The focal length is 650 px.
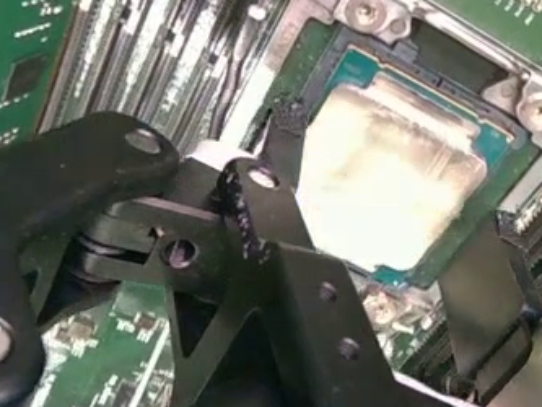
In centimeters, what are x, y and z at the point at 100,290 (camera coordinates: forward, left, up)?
(10.1, 2.6, -1.3)

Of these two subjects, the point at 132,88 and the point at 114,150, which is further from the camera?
the point at 132,88

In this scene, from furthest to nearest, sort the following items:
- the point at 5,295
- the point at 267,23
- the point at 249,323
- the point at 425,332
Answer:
the point at 425,332 > the point at 267,23 > the point at 249,323 > the point at 5,295

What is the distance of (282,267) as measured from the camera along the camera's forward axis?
88 mm

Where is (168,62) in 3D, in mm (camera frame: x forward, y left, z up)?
(151, 23, 32)

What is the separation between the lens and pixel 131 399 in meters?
0.220

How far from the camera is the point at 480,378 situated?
0.117m

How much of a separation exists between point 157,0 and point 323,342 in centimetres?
9.5

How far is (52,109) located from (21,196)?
0.265 ft

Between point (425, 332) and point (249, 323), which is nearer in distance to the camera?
point (249, 323)

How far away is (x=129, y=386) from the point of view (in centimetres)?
21.6

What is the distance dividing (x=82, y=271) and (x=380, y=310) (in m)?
0.101

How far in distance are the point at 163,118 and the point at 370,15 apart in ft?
0.181

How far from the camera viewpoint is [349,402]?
0.227 ft

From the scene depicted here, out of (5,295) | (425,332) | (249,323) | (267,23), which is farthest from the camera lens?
(425,332)

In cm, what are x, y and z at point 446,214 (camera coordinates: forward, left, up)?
(15.7, -4.4, -0.3)

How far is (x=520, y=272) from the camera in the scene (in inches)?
5.00

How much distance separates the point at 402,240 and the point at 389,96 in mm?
38

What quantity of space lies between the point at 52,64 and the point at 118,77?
0.55 inches

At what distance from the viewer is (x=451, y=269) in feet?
0.488

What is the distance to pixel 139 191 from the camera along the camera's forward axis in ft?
0.329

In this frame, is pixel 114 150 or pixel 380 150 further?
pixel 380 150

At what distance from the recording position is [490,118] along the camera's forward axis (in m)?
0.147
